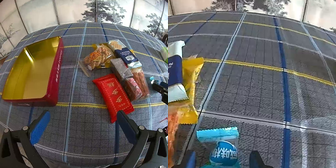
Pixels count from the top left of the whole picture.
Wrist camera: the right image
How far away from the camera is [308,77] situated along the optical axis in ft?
0.77

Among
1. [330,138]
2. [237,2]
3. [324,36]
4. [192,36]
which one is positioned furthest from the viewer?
[237,2]

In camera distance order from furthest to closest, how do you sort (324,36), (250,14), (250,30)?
(250,14) → (324,36) → (250,30)

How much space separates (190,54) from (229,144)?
20.1cm

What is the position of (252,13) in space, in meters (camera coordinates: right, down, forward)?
(0.016, -0.270, 0.491)

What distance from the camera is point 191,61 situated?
0.619 ft

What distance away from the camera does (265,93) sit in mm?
193

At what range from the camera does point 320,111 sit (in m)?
0.18

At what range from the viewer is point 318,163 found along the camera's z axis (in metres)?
0.13

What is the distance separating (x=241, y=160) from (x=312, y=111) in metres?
0.12

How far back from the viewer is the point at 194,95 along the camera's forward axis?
0.18 m

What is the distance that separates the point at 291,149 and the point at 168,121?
0.14 meters

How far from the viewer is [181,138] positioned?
13.1cm

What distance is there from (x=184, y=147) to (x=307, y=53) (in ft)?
0.98

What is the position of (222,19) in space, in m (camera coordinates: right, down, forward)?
(-0.083, -0.213, 0.417)

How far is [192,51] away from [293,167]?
0.26 meters

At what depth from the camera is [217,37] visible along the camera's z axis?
1.010ft

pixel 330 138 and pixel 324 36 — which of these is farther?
pixel 324 36

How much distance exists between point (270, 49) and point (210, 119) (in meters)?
0.19

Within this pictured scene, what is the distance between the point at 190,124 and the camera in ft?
0.48

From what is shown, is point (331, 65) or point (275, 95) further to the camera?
point (331, 65)

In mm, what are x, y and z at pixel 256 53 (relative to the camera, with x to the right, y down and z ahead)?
(11, -59, 267)

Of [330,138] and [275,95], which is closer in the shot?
[330,138]
